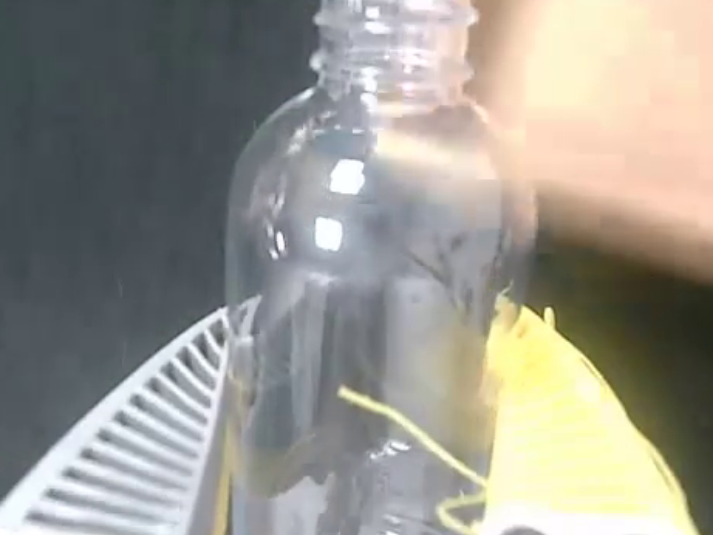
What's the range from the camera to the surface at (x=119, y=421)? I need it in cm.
Estimated at 9.5 centimetres.
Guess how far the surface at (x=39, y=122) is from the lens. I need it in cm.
Roughly 24.6 centimetres.
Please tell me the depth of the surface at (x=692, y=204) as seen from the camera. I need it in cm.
Approximately 20.1 centimetres.
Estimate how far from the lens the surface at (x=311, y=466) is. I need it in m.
I'd estimate 0.099 metres.
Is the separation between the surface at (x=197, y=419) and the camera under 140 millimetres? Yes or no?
Yes.
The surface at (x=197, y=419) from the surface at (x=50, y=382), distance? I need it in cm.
About 15.6 centimetres apart.
